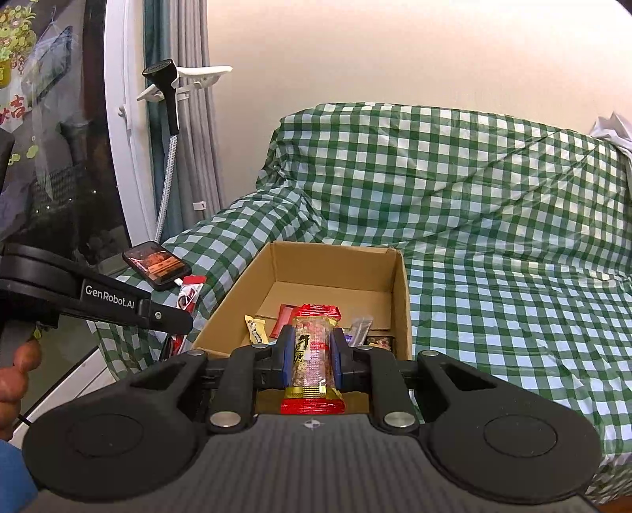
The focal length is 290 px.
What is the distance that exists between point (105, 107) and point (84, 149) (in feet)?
0.664

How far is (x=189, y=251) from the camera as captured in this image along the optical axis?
1.748 feet

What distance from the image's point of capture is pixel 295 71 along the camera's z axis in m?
0.930

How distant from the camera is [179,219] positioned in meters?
1.019

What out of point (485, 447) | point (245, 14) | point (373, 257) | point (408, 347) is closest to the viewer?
point (485, 447)

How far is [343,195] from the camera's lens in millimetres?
875

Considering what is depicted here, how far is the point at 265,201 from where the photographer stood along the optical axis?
0.806 meters

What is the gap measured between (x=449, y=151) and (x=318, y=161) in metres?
0.399

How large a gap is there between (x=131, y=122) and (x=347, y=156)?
886 mm

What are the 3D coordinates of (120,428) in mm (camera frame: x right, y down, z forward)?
(-41, 35, 45)

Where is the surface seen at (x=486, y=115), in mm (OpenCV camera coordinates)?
(514, -442, 688)

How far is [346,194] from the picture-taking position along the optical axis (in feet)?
2.861

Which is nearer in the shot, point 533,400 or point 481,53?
point 533,400

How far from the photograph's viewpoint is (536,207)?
26.63 inches

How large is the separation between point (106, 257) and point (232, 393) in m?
1.468

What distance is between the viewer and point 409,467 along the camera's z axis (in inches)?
1.65

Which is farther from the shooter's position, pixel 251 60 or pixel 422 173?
pixel 251 60
